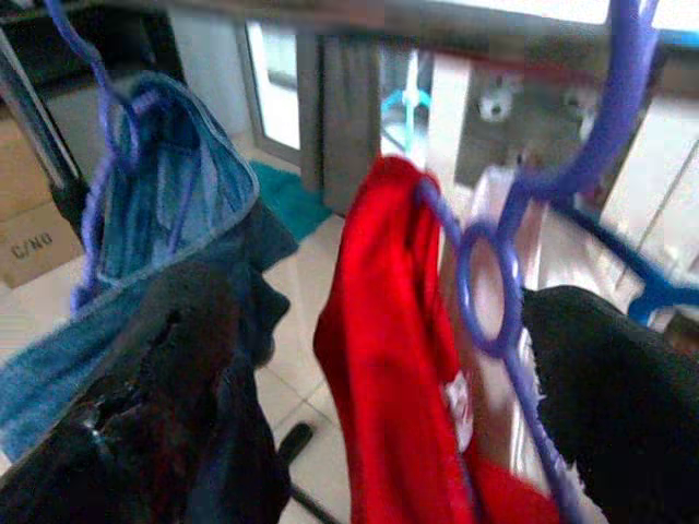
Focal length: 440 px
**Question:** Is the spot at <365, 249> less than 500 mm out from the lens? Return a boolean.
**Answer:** true

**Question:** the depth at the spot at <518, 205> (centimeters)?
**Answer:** It's 13.5 cm away.

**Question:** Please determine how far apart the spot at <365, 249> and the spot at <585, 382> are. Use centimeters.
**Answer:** About 13.4 cm.

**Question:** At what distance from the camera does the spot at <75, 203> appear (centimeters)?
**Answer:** Maybe 38.3 cm.

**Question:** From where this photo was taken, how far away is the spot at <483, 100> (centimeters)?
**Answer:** Roughly 69.0 cm from the viewpoint.

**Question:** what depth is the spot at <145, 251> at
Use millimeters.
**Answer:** It's 328 mm away.

